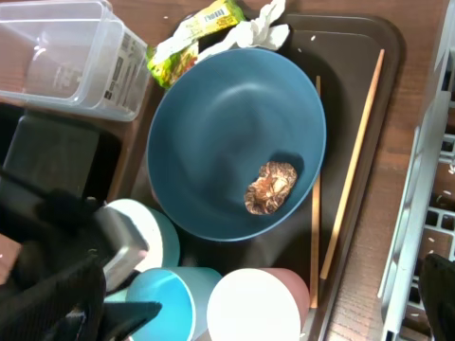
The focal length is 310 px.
### If the wrapper and the tissue were swept rightward together in the camera's view, which of the tissue or the wrapper would be at the back, liable to be bumped from behind?
the wrapper

### Which way, right or left, should a helper shove the wrapper, as seen by the camera, so the gap between it and the gripper shrinks?
right

